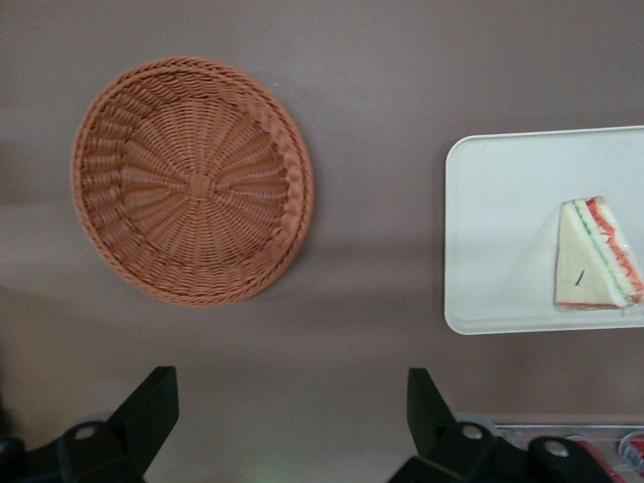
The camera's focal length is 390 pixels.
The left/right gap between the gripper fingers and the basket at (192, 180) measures 0.156 metres left.
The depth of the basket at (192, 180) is 0.501 metres.
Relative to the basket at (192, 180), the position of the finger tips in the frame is lower.
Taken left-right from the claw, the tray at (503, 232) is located 0.250 metres right.
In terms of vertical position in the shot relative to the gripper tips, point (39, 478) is further down.
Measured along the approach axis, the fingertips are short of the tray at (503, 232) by 0.356 metres.
